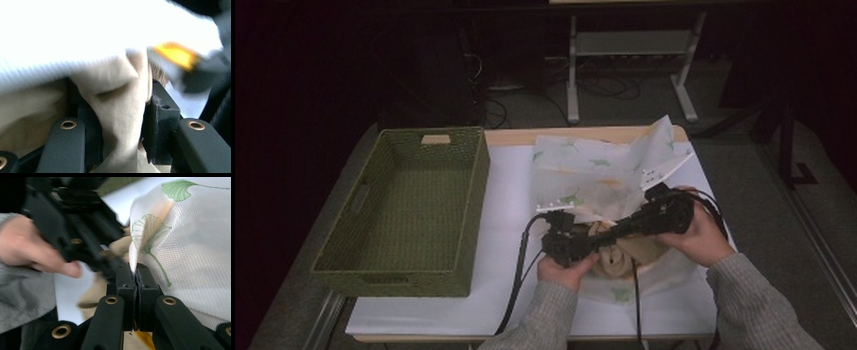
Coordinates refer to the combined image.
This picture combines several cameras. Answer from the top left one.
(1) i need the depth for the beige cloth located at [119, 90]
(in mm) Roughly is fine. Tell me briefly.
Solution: The beige cloth located at [119, 90] sits about 78 mm away.
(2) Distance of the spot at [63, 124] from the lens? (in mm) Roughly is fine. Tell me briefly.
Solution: That's 74 mm.
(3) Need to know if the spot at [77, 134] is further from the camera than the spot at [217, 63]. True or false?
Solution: false
